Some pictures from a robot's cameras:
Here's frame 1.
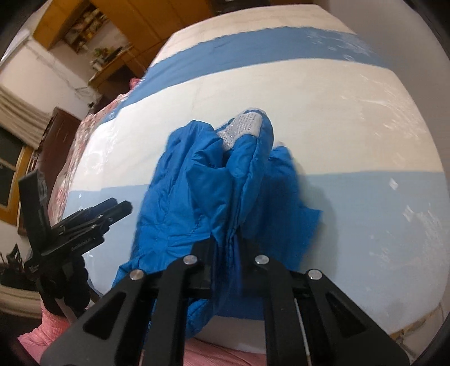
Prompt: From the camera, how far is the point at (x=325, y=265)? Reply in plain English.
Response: Looking through the camera, the point at (x=325, y=265) is about 8.6 in away.

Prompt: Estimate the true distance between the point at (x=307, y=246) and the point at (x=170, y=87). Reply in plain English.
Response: The point at (x=170, y=87) lies at a distance from the point at (x=307, y=246) of about 23.5 in.

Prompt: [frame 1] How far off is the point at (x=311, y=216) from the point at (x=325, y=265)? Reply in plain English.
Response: Between the point at (x=325, y=265) and the point at (x=311, y=216), the distance is 3.3 in.

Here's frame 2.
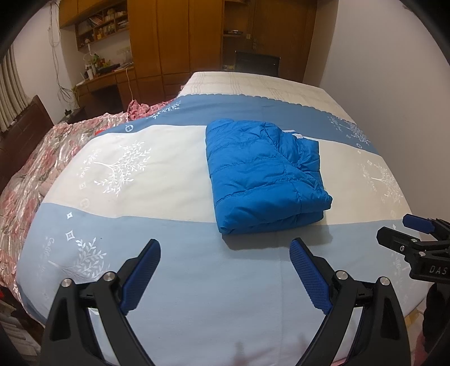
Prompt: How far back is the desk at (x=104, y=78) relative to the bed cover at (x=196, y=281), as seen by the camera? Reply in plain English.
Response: The camera's distance to the desk at (x=104, y=78) is greater than its distance to the bed cover at (x=196, y=281) by 51.1 in.

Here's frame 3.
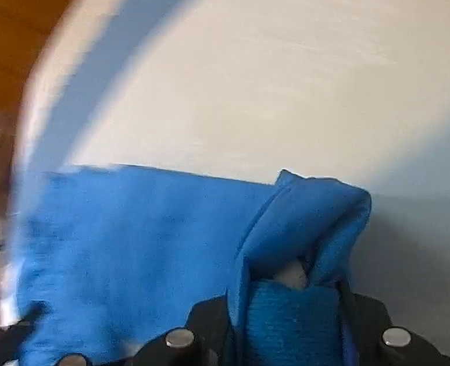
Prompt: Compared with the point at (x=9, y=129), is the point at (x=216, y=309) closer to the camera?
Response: yes

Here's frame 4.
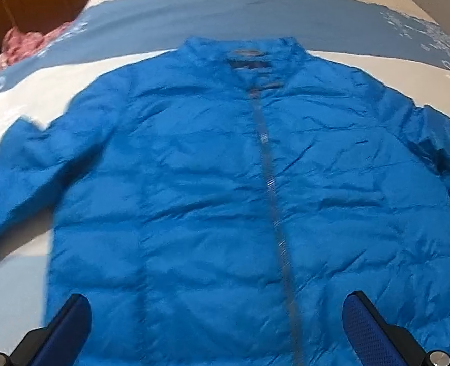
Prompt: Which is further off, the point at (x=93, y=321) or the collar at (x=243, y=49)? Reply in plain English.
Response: For the point at (x=93, y=321) versus the collar at (x=243, y=49), the deeper object is the collar at (x=243, y=49).

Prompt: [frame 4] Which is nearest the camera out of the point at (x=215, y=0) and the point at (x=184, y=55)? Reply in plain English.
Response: Between the point at (x=215, y=0) and the point at (x=184, y=55), the one more in the foreground is the point at (x=184, y=55).

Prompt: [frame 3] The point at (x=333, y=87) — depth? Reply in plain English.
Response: The depth of the point at (x=333, y=87) is 9.3 in.

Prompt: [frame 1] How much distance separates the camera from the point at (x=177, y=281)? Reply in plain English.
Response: From where the picture was taken, the point at (x=177, y=281) is about 2.5 in away.

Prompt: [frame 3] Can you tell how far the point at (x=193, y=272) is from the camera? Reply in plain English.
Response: The scene depth at the point at (x=193, y=272) is 10.4 in.

